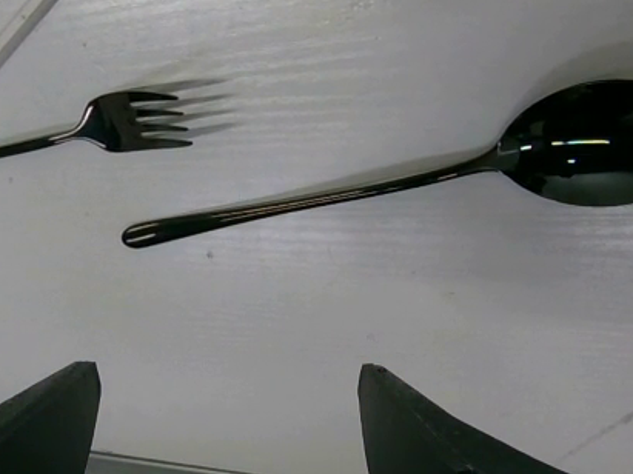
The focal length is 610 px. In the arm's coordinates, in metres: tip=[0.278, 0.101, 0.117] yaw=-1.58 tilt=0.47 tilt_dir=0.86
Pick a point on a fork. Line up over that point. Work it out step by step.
Fork: at (114, 123)
Spot straight below the gripper: (334, 212)
Offset right in the image: about -0.090 m
Offset up in the image: about 0.026 m
Image right, in the arm's axes = (cos(yaw), sin(yaw)) = (cos(-1.58), sin(-1.58)) = (-0.009, -1.000)
Image up, in the arm's axes = (-sin(yaw), cos(yaw)) = (1.000, -0.009)
Move = offset right * image right + offset up * image up = -0.090 * (-0.009, -1.000) + 0.026 * (1.000, -0.009) = (0.027, 0.090) m
Goal = tip + move = (0.278, 0.101) + (0.027, 0.090) = (0.305, 0.191) m
Length of the move = sqrt(0.027^2 + 0.090^2) = 0.094 m
Lined up before the move (within 0.02 m)? 0.094 >= 0.02, so no
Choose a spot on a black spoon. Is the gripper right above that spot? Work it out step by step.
Black spoon: at (616, 142)
Spot straight below the gripper: (334, 212)
Offset right in the image: about 0.083 m
Offset up in the image: about 0.043 m
Image right, in the arm's axes = (cos(yaw), sin(yaw)) = (cos(-1.58), sin(-1.58)) = (-0.009, -1.000)
Image up, in the arm's axes = (-sin(yaw), cos(yaw)) = (1.000, -0.009)
Move = offset right * image right + offset up * image up = 0.083 * (-0.009, -1.000) + 0.043 * (1.000, -0.009) = (0.042, -0.083) m
Goal = tip + move = (0.278, 0.101) + (0.042, -0.083) = (0.320, 0.018) m
Length of the move = sqrt(0.042^2 + (-0.083)^2) = 0.093 m
Lined up (within 0.02 m)? 0.093 >= 0.02, so no
